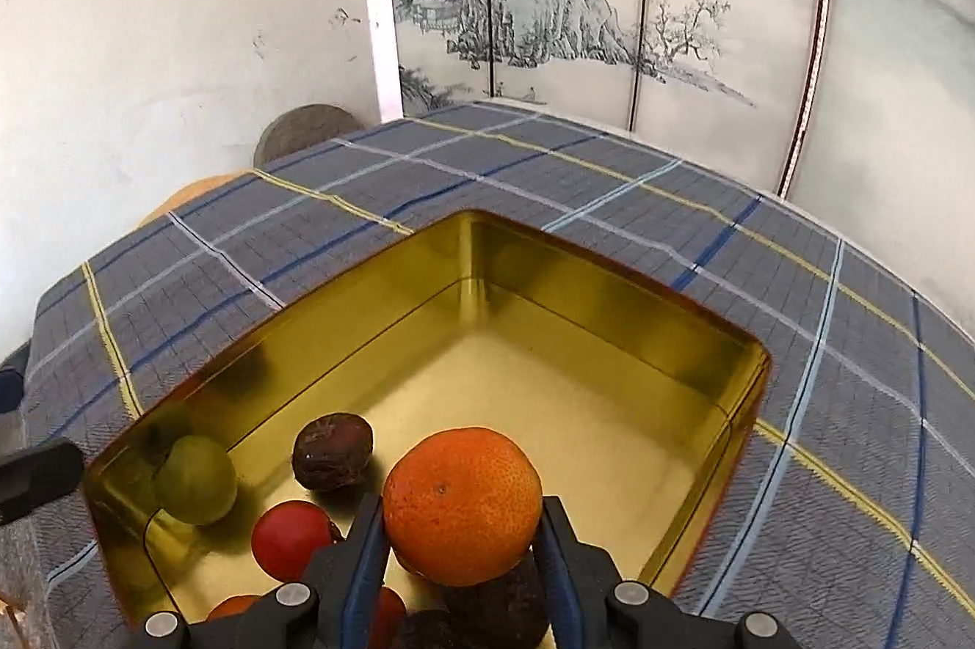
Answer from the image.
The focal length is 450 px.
[request] If an editor dragged the two together until they overlapped, respecting occlusion by depth, which of the green fruit at <195, 485> or the large orange at <460, 496> would get covered?
[reply] the green fruit
[request] Leaving out the nearer of the large orange at <460, 496> and the green fruit at <195, 485> to the camera, is the green fruit at <195, 485> the one left?
[reply] yes
[request] In a copy of this image mirrored left-to-right, is the large orange at <460, 496> to the right or left of the green fruit at <195, 485>?
[reply] left
[request] Is the claim 'the green fruit at <195, 485> is not on the right side of the photo' correct?
[reply] yes
